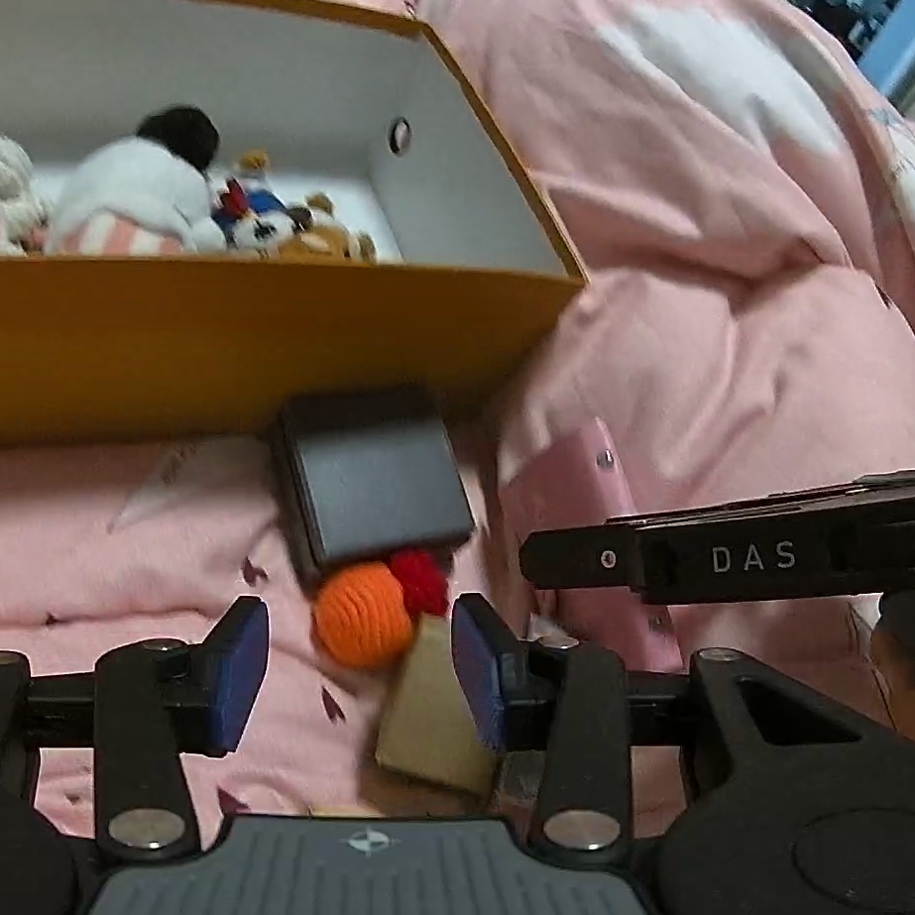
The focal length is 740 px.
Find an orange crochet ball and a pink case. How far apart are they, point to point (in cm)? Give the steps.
Orange crochet ball: pixel (360, 609), depth ~ 28.3 cm
Pink case: pixel (574, 484), depth ~ 29.0 cm
Gap across the image ~ 9.8 cm
Depth gap = 29.0 - 28.3 = 0.7 cm
Total distance = sqrt(gap across the image**2 + depth gap**2) = sqrt(9.8**2 + 0.7**2) = 9.8 cm
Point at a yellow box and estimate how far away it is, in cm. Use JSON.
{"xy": [52, 345], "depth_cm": 24.1}
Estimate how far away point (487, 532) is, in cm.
35.0
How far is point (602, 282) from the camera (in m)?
0.340
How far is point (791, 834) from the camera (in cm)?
5.3
